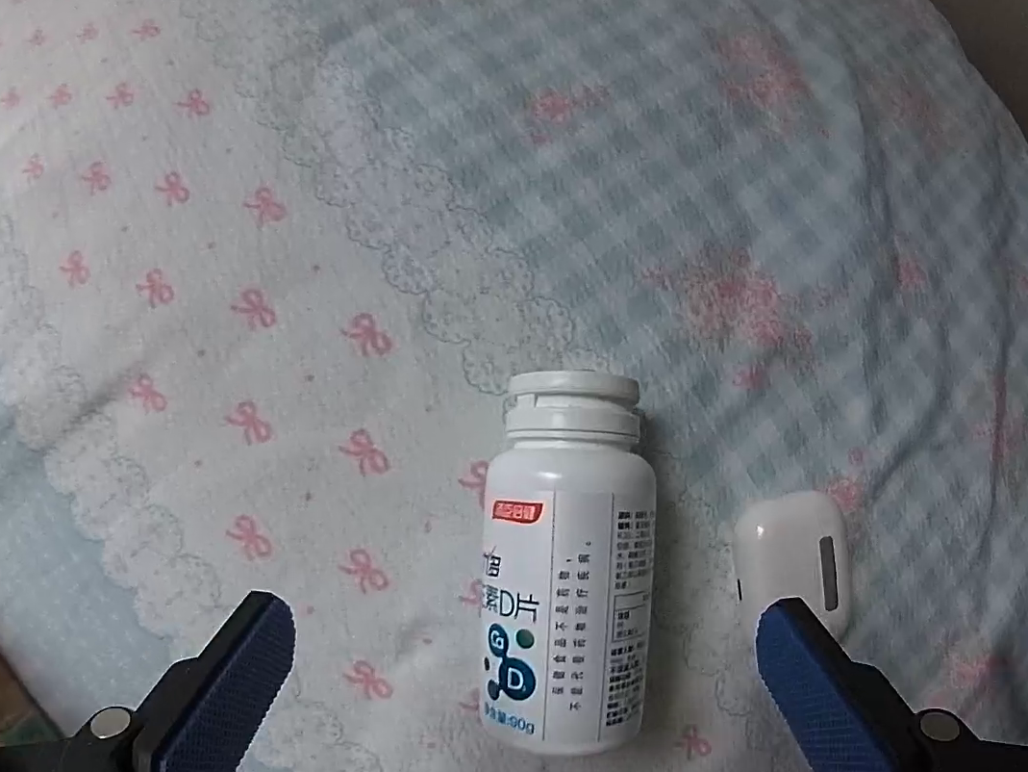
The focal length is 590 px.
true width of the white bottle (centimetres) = 5
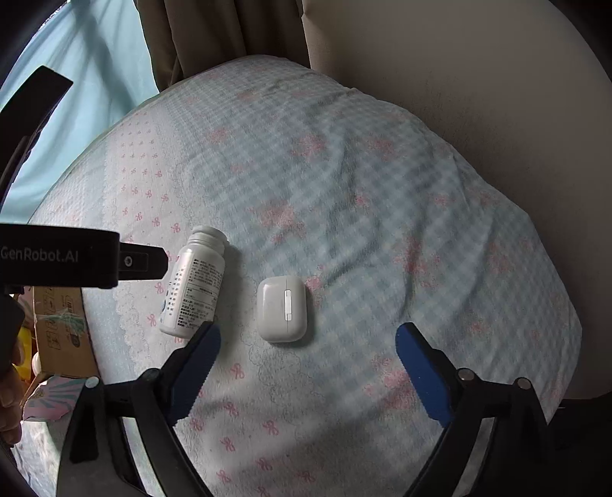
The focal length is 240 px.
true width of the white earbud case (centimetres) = 4
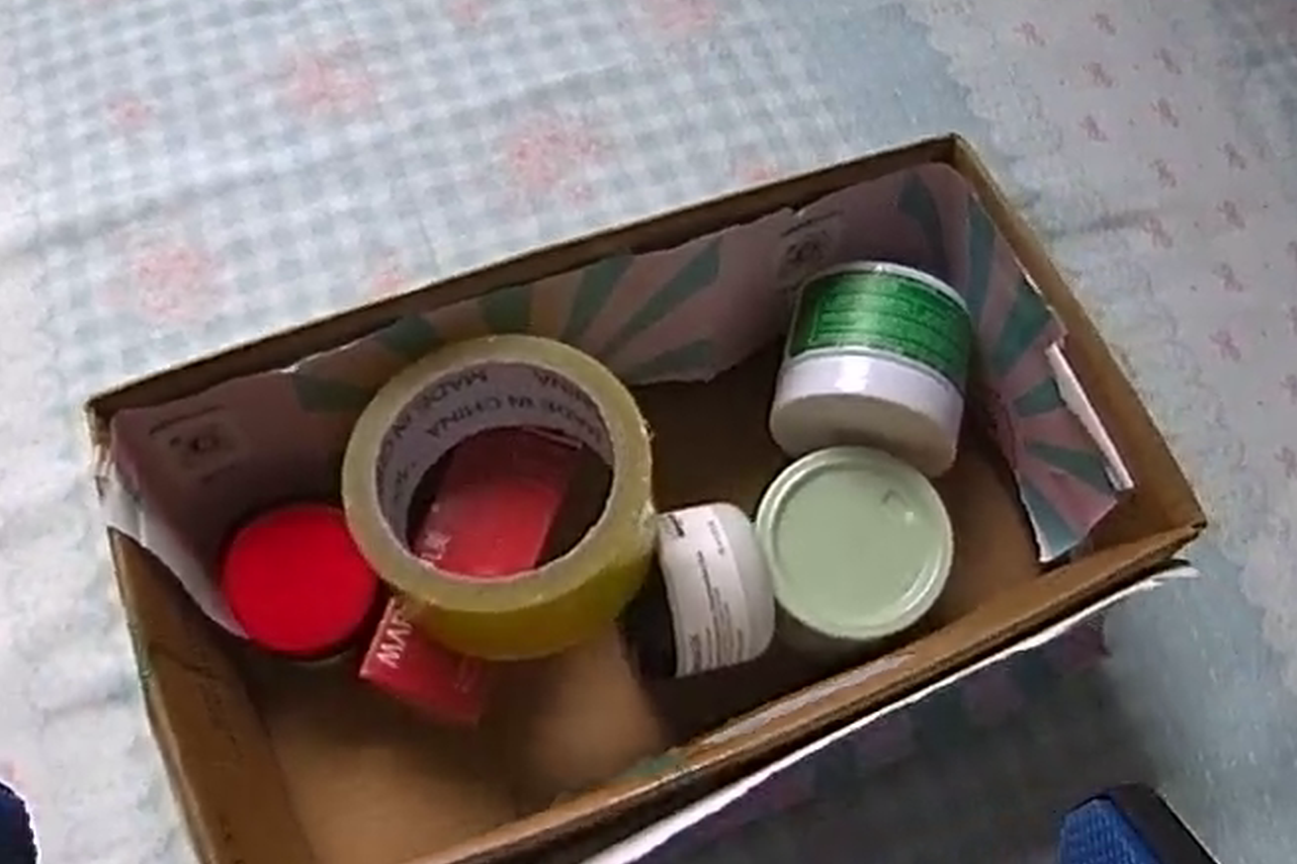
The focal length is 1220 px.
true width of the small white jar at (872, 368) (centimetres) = 6
